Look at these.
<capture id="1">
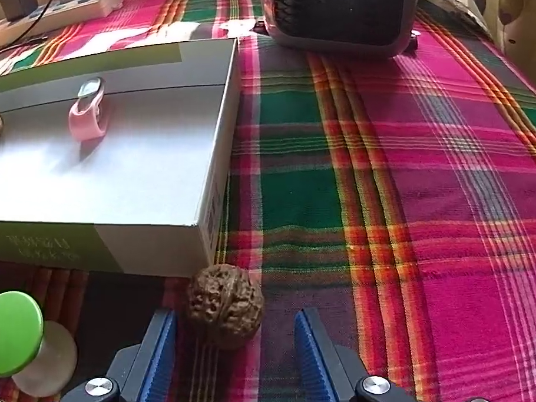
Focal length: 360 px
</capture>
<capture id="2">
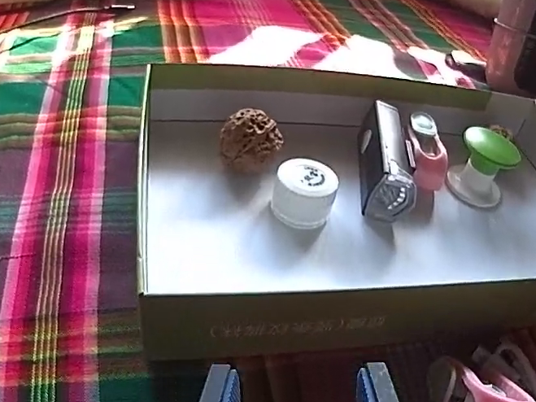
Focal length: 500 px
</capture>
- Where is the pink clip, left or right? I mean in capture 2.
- Right.
